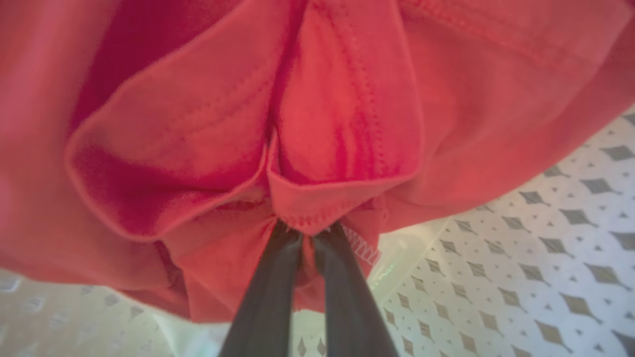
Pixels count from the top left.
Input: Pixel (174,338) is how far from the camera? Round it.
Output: About 13 centimeters from the camera.
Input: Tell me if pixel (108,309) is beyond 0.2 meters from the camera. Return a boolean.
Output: False
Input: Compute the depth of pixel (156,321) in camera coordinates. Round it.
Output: Around 13 centimeters.
